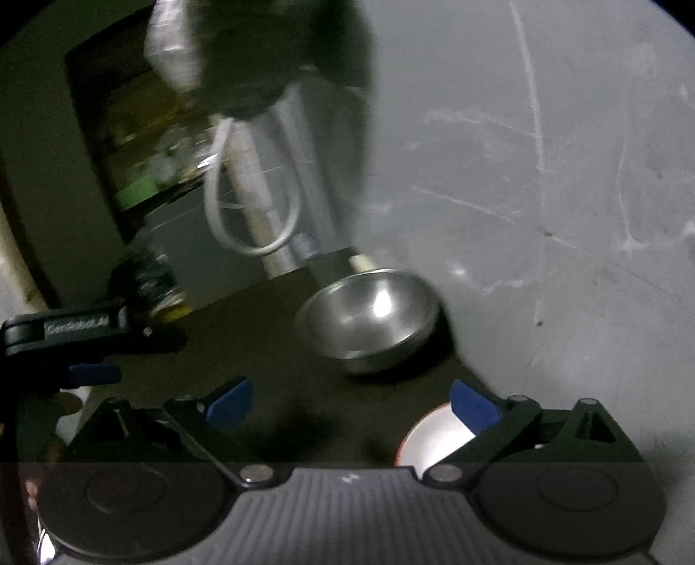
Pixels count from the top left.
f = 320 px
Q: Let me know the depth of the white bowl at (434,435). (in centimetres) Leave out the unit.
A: 18.2
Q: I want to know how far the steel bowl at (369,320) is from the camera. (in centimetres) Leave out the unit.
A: 31.4
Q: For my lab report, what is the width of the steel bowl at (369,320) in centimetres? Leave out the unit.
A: 11.8
